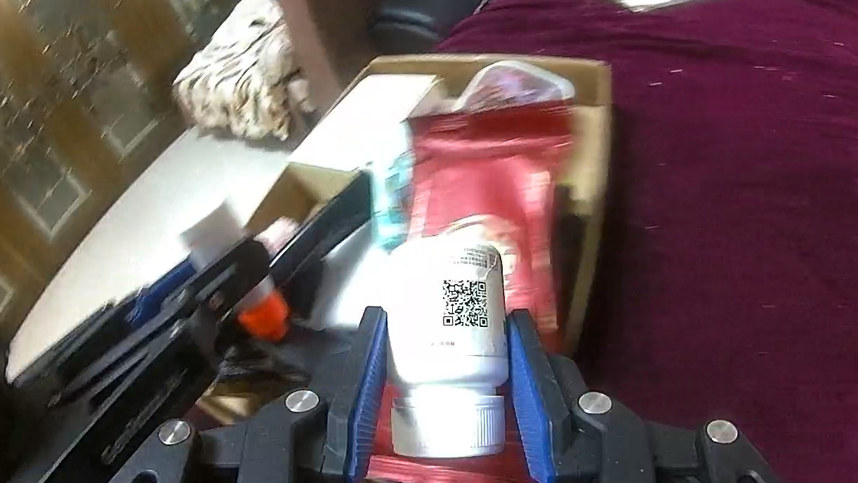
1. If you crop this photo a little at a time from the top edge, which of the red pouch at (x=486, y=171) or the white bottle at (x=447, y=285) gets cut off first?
the red pouch
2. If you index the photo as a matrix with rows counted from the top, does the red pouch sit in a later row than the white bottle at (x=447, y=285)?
no
